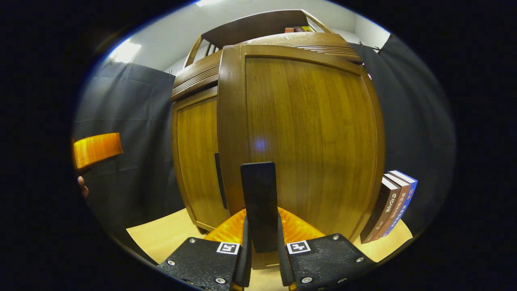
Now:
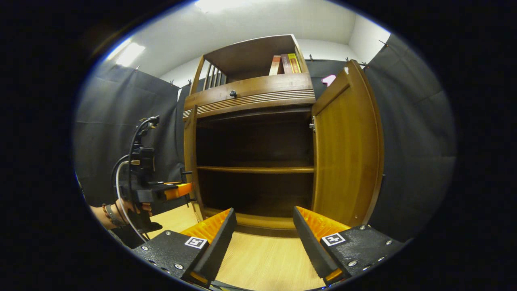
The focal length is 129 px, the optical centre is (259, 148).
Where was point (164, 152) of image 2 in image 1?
[163, 147]
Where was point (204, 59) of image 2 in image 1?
[202, 38]
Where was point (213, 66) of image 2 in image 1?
[213, 46]
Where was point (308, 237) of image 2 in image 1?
on the gripper
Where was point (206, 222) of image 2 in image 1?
on the gripper
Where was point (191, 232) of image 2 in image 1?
on the gripper
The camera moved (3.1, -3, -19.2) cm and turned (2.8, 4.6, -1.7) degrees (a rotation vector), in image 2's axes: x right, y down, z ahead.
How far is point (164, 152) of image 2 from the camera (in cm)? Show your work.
In image 1: (163, 147)
Lens distortion: too large to triangulate
Depth by eye ≈ 98.0 cm
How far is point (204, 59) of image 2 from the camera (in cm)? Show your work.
In image 1: (202, 38)
Lens distortion: too large to triangulate
Depth by eye ≈ 59.9 cm
